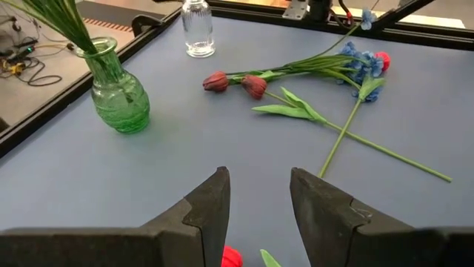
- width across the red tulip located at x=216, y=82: 4.4cm.
